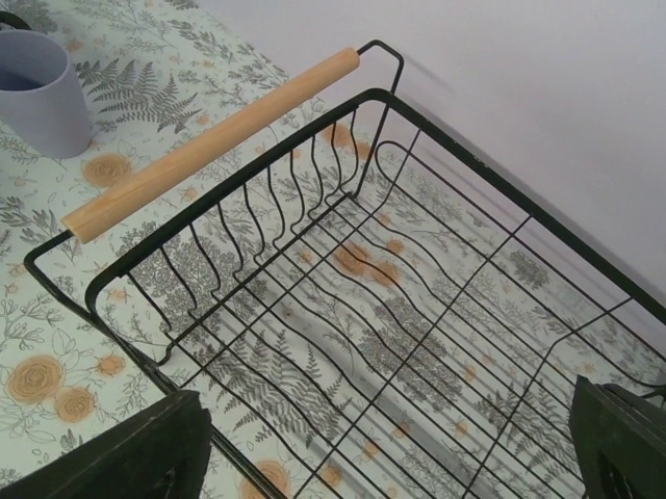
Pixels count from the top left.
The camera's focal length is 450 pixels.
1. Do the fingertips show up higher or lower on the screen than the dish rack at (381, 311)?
Lower
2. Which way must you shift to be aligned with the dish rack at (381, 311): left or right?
Left
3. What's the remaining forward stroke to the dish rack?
34.0 centimetres
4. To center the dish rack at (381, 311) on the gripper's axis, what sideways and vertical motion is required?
Left by 2.2 centimetres, down by 19.3 centimetres
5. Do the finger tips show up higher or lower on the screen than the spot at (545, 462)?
Higher
